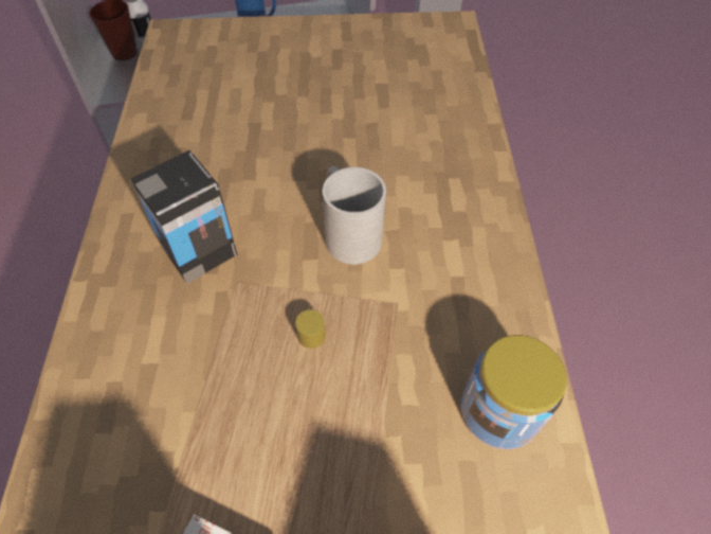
The cylinder seen at (310, 328) lies at roughly 0.638 metres from the camera.
The range offset of the mug seen at (348, 228) beyond the jar seen at (513, 391) is 0.147 metres.
The nearer to the camera, of the surface at (516, 188) and the box seen at (186, 214), is the box seen at (186, 214).
Between the surface at (208, 235) and the surface at (29, 119), the nearer to the camera turns out to be the surface at (208, 235).
Comparing the surface at (91, 241) with the surface at (174, 184), the object at greater depth is the surface at (91, 241).
The estimated depth of the surface at (370, 248) from the camera is 0.716 metres.
The surface at (406, 321) sits 0.686 metres from the camera.
